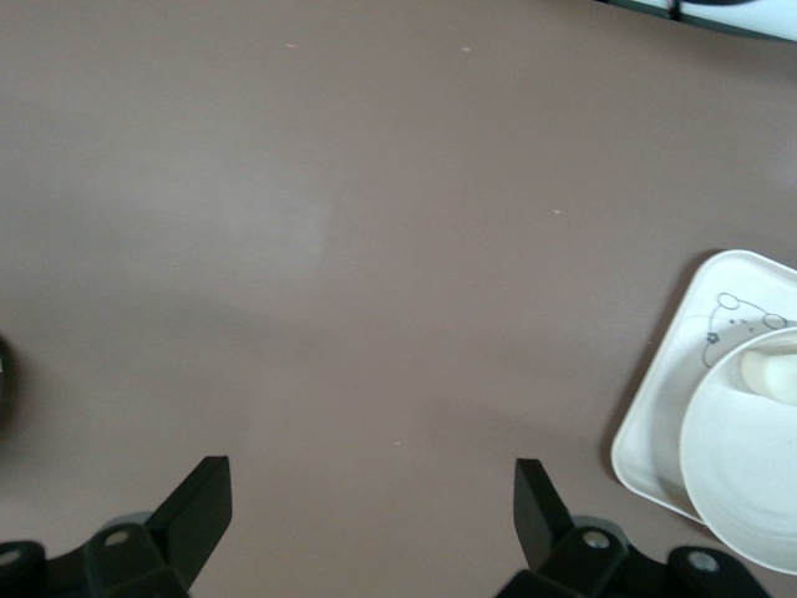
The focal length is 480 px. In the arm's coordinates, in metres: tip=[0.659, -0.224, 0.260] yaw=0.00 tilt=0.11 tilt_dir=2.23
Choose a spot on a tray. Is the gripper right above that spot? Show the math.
Tray: pixel (740, 298)
Going straight down, the gripper lands at: (412, 374)
Offset right in the image ≈ 0.275 m
Offset up in the image ≈ 0.063 m
Image right, in the arm's axes = (cos(yaw), sin(yaw)) = (cos(0.00), sin(0.00)) = (1.000, 0.000)
Image up, in the arm's axes = (-sin(yaw), cos(yaw)) = (0.000, 1.000)
Move = offset right × image right + offset up × image up = 0.275 × (1.000, 0.000) + 0.063 × (0.000, 1.000) = (0.275, 0.063) m
New position = tip + move = (0.659, -0.224) + (0.275, 0.063) = (0.934, -0.161) m
Distance to move = √(0.275² + 0.063²) = 0.282 m
Lined up (within 0.02 m)? 0.282 ≥ 0.02, so no
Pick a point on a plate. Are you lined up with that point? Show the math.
Plate: pixel (737, 432)
Going straight down, the gripper lands at: (412, 374)
Offset right in the image ≈ 0.273 m
Offset up in the image ≈ -0.050 m
Image right, in the arm's axes = (cos(yaw), sin(yaw)) = (cos(0.00), sin(0.00)) = (1.000, 0.000)
Image up, in the arm's axes = (-sin(yaw), cos(yaw)) = (0.000, 1.000)
Move = offset right × image right + offset up × image up = 0.273 × (1.000, 0.000) + (-0.050) × (0.000, 1.000) = (0.273, -0.050) m
New position = tip + move = (0.659, -0.224) + (0.273, -0.050) = (0.932, -0.274) m
Distance to move = √(0.273² + (-0.050)²) = 0.278 m
Lined up (within 0.02 m)? 0.278 ≥ 0.02, so no
